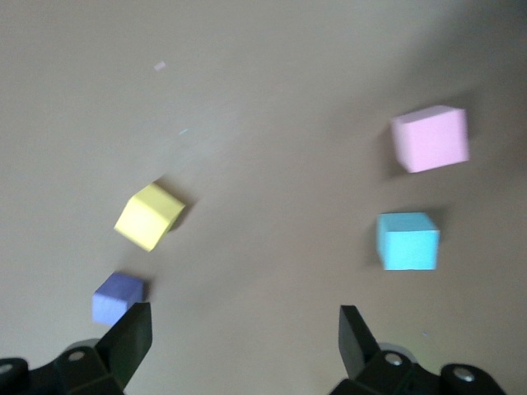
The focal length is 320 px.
**Fingertips: closer than 21 centimetres to the yellow block at (x=152, y=210)? Yes or no?**
No

**Quick one: fingertip distance to the light blue cube at (x=407, y=234) (cm)? Number only.**
31.4

**how far up or down should you move the gripper, in its own frame, to line up on the pink cube at (x=431, y=140) (cm)?**
up 11.4

**What's the depth of the pink cube at (x=431, y=140) in this frame (cm)? Number only.**
36.2

